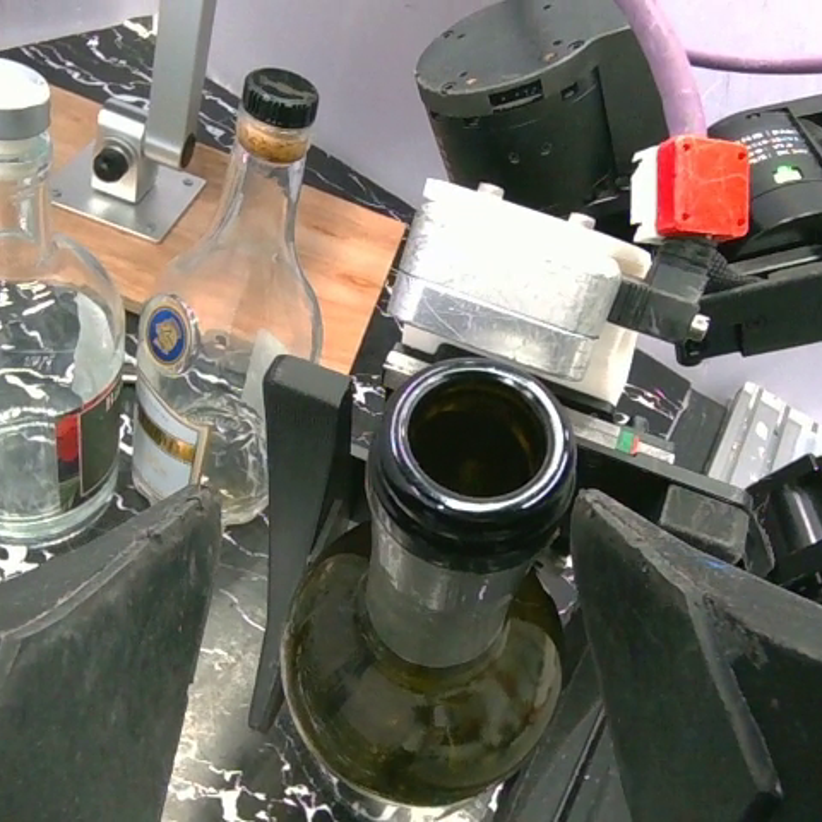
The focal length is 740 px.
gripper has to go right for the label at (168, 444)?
no
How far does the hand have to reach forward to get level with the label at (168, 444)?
14.8 cm
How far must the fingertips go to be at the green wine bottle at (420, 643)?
2.7 cm
